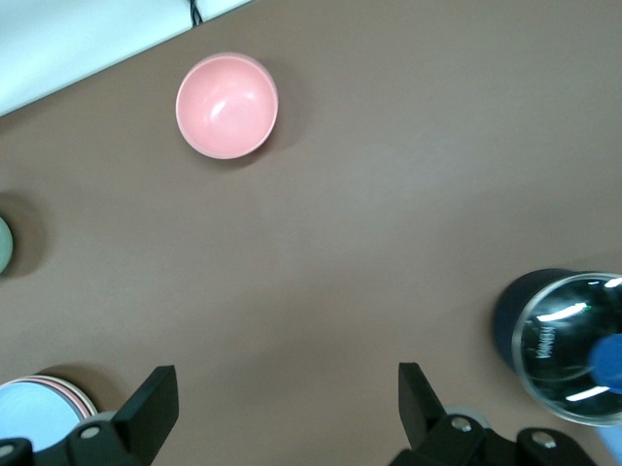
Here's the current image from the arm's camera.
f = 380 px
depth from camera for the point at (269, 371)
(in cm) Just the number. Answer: 53.8
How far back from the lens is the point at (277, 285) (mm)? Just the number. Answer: 535
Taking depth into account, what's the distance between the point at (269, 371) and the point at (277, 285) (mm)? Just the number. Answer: 124
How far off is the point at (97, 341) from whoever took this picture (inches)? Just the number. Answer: 22.2
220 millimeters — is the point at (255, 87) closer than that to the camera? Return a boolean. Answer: false
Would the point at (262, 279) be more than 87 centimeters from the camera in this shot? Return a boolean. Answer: false
